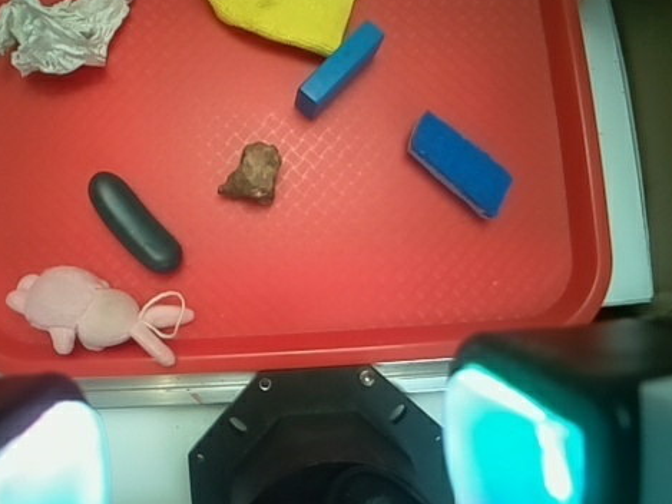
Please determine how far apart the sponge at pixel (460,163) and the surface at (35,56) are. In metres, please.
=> 0.280
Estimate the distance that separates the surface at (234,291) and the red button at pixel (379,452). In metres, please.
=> red button not found
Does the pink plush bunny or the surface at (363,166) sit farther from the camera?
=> surface at (363,166)
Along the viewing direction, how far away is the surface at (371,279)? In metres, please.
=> 0.312
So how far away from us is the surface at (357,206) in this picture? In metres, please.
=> 0.313
